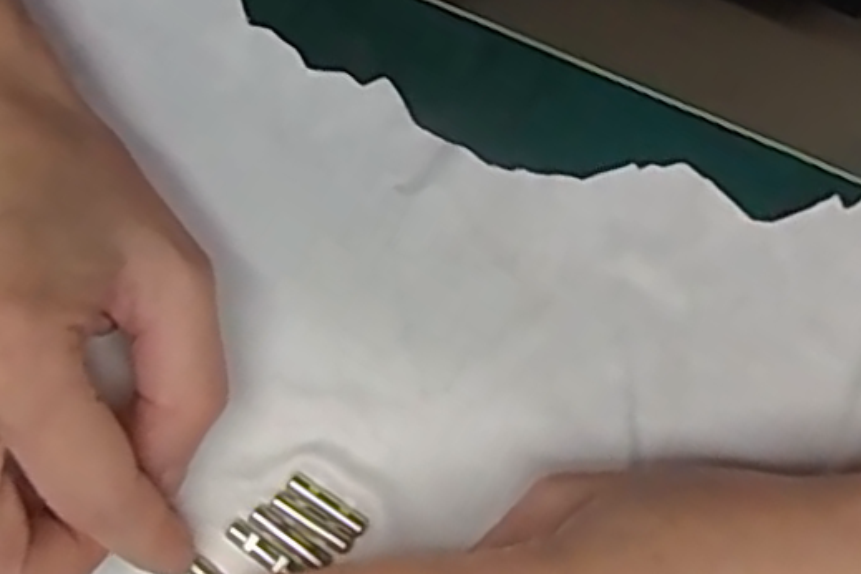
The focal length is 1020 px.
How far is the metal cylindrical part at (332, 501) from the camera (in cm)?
23.4
